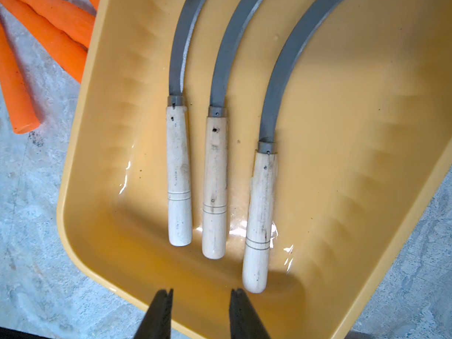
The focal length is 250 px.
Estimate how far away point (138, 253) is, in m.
0.26
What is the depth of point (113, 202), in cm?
27.4
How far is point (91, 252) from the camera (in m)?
0.23
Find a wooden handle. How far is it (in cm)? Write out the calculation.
Position in the image: (259, 227)
Opposite edges: (253, 292), (266, 154)
Size in the image = √((266 - 253)² + (292 - 154)²) = 139 px
Physical size ≈ 12.7 cm
Distance = focal length · physical size / size in the image = 250 · 12.7 / 139 = 22.8 cm
